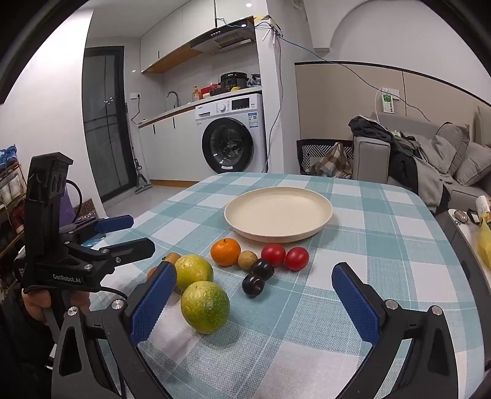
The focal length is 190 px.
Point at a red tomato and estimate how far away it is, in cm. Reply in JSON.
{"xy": [273, 252], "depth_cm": 22.7}
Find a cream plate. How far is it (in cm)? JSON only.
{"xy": [270, 214], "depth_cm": 36.2}
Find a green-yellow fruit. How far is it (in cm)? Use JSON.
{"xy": [205, 304], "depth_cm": 14.3}
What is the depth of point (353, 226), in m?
0.298
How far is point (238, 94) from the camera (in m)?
1.219
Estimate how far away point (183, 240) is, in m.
0.314
